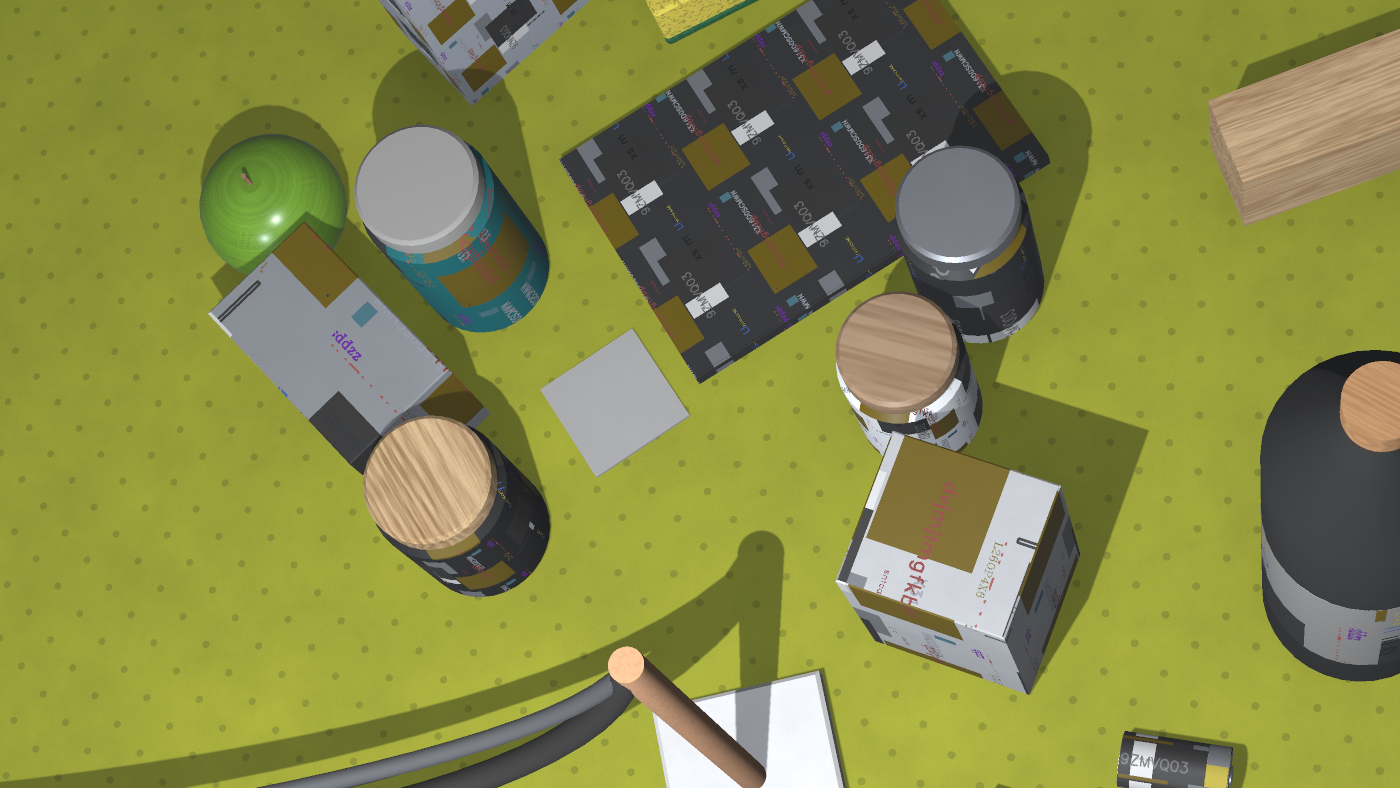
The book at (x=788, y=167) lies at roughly 1.40 m from the camera.
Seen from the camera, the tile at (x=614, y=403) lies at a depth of 1.39 m.
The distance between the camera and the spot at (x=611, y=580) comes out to 1.37 m.
